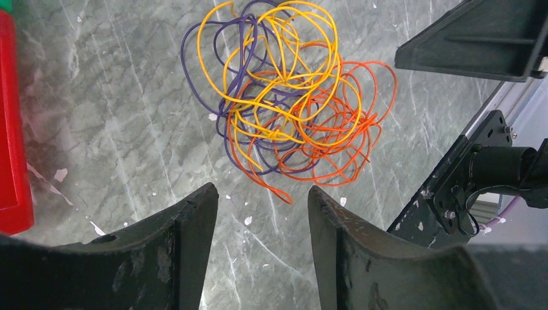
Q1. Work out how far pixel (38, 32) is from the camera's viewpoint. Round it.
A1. around 18 centimetres

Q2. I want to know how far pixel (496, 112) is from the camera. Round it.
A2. around 41 centimetres

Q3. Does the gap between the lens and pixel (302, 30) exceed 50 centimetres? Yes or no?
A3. no

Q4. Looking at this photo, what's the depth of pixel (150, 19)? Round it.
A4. around 21 centimetres

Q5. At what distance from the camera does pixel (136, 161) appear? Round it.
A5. around 21 centimetres

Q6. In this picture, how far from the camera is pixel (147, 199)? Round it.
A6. around 21 centimetres

